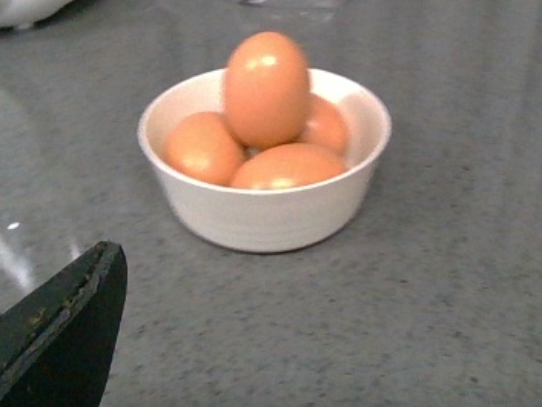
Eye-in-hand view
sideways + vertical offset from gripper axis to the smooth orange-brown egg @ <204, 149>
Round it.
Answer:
6 centimetres to the left, then 8 centimetres down
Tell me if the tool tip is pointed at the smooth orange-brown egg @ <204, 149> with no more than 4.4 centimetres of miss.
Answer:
No
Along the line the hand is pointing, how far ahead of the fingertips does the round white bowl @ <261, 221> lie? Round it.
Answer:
~13 centimetres
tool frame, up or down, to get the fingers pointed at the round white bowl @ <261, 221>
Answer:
Down
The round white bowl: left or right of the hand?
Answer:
Left
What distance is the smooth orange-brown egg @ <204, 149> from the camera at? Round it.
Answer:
~29 centimetres
